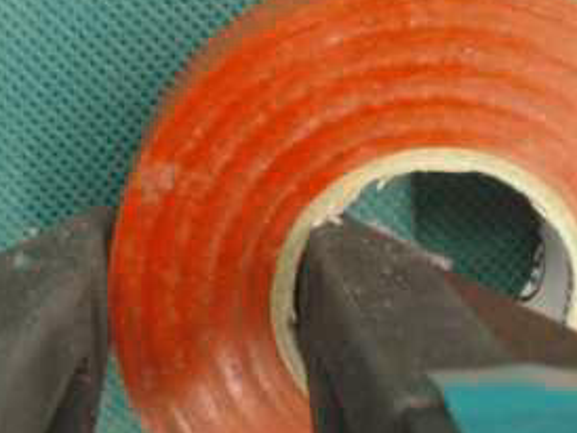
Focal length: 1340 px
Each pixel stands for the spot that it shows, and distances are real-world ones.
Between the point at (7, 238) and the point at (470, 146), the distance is 59 mm.
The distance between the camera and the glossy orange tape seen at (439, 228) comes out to 170 mm.
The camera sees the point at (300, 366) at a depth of 152 mm.
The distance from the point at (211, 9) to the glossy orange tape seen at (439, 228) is 40 mm.
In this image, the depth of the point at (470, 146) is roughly 148 mm.
